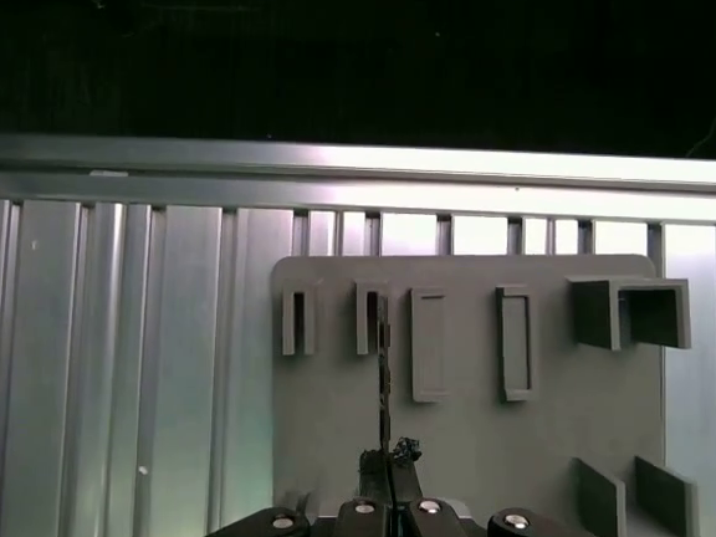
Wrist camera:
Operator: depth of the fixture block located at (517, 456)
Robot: 0.261 m
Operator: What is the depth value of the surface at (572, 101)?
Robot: 1.084 m
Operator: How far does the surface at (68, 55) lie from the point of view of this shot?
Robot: 1.068 m
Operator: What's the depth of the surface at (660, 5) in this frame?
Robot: 1.101 m
